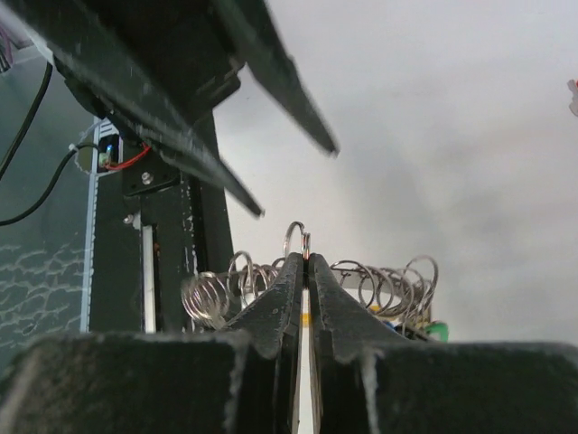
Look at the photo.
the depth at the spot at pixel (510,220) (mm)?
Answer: Approximately 359 millimetres
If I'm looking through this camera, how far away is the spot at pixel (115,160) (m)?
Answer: Approximately 0.506 metres
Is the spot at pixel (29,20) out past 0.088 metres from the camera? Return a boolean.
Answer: True
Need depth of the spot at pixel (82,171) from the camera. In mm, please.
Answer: Approximately 510 millimetres
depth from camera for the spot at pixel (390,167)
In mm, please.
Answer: Approximately 417 millimetres
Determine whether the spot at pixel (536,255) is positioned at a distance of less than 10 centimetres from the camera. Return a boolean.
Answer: False
